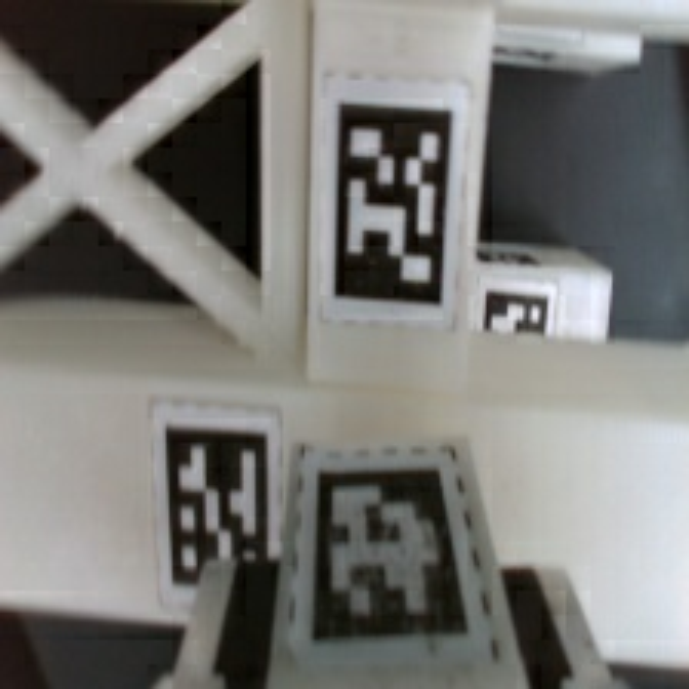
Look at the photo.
[request] Depth reading at the point at (161, 607)?
[reply] 4.3 inches
[request] For this image, determine the depth of the point at (309, 287).
[reply] 3.8 inches
[request] Calculate the distance from the point at (309, 287) to the point at (75, 256).
[reply] 5.5 inches
[request] So how far away from us is the point at (549, 429) in this picture?
[reply] 3.9 inches
[request] The point at (567, 93) and the point at (456, 505): distance?
[reply] 5.4 inches
